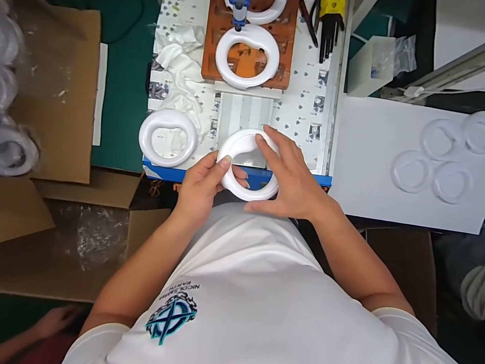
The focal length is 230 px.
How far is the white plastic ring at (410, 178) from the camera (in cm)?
72.4
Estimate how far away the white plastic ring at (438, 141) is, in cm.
71.1
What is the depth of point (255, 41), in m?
0.48
